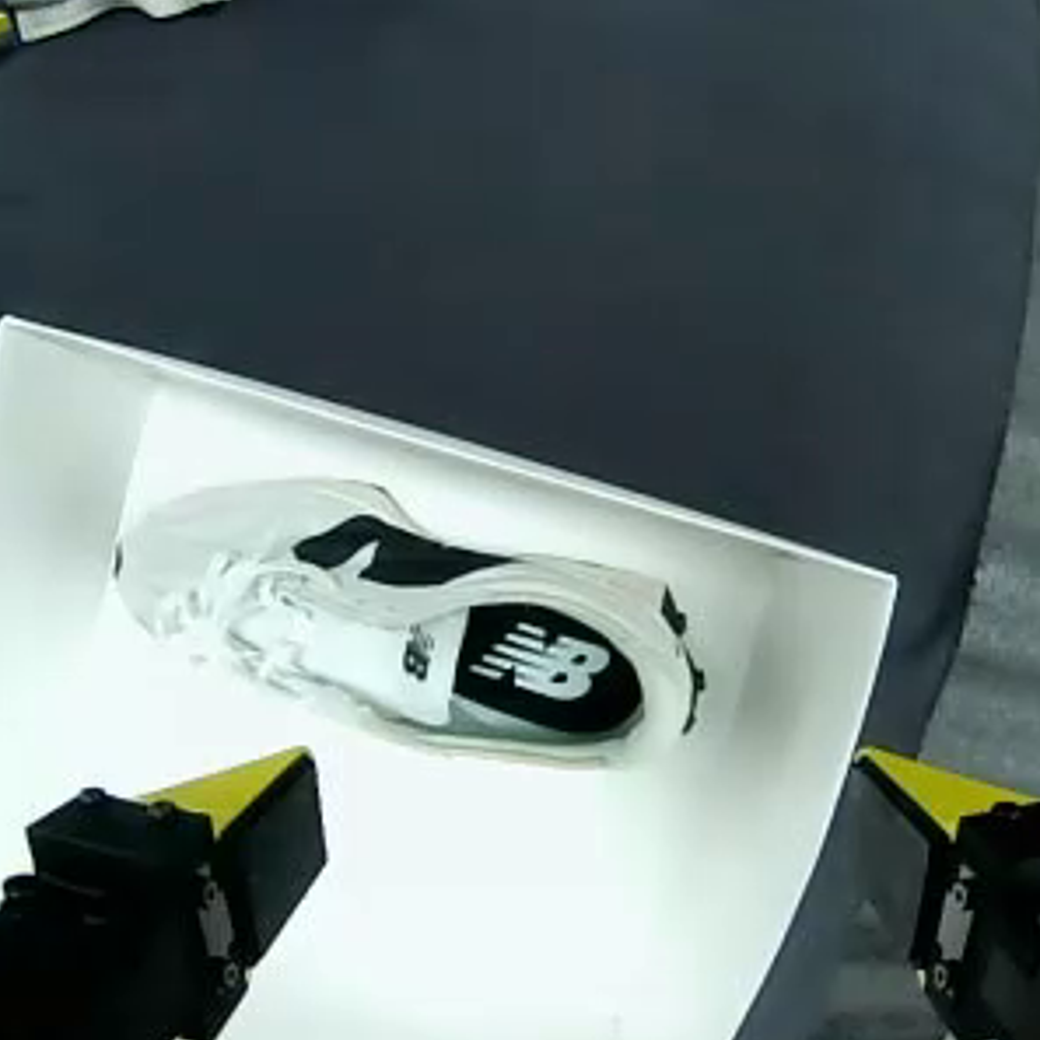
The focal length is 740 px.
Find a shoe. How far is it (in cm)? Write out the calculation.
Pixel: (302, 586)
Edges: (376, 722), (436, 539)
Apparent size = √((436 − 376)² + (722 − 539)²) = 193 px
Actual size ≈ 8.2 cm
Depth = focal length × actual size ÷ apparent size = 740 × 8.2 ÷ 193 = 31.4 cm
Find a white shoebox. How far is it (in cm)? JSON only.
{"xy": [512, 975], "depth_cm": 36.2}
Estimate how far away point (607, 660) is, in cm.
33.0
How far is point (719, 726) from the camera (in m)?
0.374
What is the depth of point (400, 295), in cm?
38.3
